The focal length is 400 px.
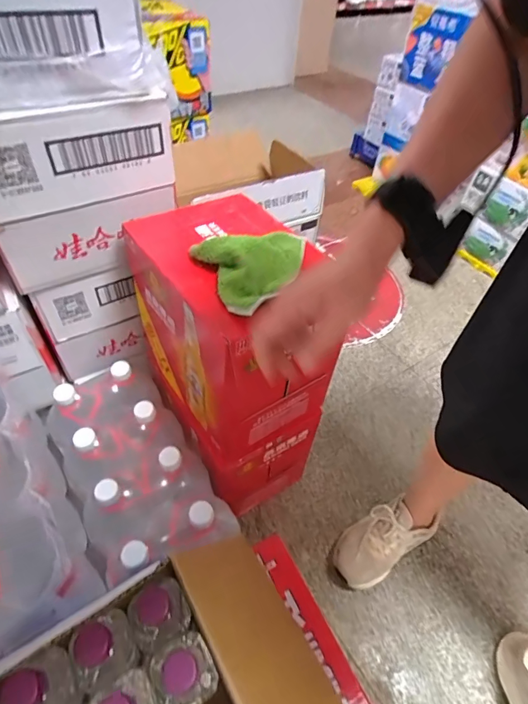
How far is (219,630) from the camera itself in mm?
385

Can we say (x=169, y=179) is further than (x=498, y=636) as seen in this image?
No

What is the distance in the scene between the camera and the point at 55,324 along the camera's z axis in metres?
0.65

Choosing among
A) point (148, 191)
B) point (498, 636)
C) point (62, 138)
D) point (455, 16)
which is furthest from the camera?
point (455, 16)

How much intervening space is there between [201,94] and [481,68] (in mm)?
740

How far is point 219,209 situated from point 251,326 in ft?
0.91

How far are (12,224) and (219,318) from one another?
287 mm

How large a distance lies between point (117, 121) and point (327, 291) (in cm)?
37.5

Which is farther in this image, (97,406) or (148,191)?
(97,406)

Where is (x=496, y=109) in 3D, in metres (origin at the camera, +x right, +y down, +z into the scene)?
(0.188, -0.197, 0.324)

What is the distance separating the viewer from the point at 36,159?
1.560 feet

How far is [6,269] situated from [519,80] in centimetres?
62.5

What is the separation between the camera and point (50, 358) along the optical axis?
0.66 meters

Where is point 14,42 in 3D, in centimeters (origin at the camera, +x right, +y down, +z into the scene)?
(-27.2, -33.7, 43.6)

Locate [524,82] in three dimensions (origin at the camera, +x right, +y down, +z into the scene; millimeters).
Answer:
(207, -214, 318)

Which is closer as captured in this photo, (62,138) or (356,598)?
(62,138)

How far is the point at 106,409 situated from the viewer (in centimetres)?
63.6

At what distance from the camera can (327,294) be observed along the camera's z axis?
34.1cm

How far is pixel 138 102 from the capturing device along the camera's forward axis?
50.8 cm

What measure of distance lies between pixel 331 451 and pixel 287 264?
56.4 cm

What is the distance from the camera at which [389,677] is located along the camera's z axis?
2.242 feet

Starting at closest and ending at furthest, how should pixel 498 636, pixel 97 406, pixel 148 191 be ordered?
pixel 148 191 → pixel 97 406 → pixel 498 636

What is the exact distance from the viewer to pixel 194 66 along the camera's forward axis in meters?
0.84
